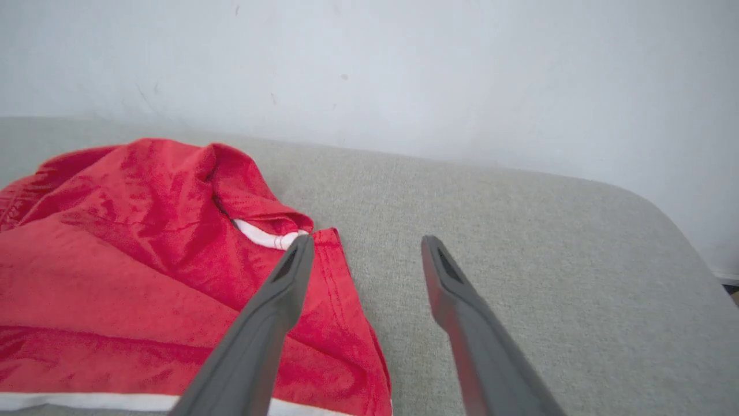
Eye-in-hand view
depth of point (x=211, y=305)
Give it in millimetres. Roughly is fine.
About 182 mm.
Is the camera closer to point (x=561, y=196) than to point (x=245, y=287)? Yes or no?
No.
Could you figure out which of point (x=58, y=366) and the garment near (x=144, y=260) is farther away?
The garment near (x=144, y=260).
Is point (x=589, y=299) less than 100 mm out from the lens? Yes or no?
No.
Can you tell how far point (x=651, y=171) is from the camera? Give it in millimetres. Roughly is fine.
About 443 mm.
